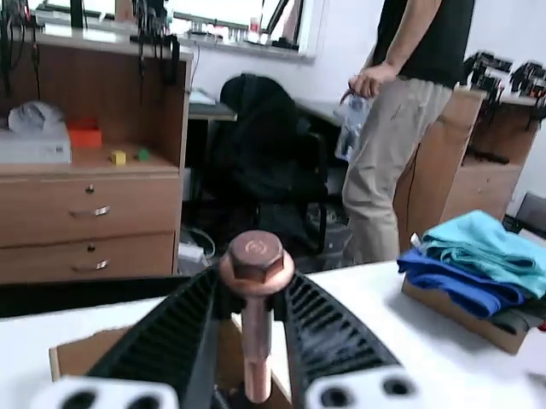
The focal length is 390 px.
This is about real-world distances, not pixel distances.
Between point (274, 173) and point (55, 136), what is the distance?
33.14 inches

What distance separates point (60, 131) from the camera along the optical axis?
3.303 ft

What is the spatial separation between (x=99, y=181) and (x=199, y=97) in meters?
0.703

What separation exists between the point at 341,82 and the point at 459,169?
0.774m

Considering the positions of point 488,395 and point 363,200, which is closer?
point 488,395

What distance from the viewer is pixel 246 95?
5.252ft

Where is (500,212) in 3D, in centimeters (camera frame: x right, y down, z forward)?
(114.7, 6.2, 191.2)

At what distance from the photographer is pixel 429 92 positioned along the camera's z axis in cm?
111.6

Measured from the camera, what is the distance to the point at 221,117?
1393mm

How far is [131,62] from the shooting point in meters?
1.099

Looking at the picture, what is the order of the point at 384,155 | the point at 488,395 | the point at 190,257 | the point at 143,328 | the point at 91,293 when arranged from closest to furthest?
the point at 143,328, the point at 488,395, the point at 91,293, the point at 384,155, the point at 190,257

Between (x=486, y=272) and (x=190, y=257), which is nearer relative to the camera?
(x=486, y=272)

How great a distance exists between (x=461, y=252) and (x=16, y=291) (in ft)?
2.904

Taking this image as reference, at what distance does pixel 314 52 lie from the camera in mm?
1874

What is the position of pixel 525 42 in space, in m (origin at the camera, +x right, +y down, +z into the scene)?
(1.549, -0.945, 2.309)

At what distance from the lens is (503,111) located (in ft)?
6.300

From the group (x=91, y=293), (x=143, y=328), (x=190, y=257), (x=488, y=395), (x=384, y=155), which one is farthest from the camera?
(x=190, y=257)

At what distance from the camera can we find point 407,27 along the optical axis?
1021 millimetres

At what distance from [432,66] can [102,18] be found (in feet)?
4.053

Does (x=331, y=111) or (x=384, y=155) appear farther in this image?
(x=331, y=111)

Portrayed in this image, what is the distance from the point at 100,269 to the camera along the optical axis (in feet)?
3.500

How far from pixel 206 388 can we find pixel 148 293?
3.047 feet

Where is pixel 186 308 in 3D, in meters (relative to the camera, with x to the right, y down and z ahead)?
(-0.021, 0.029, 0.103)
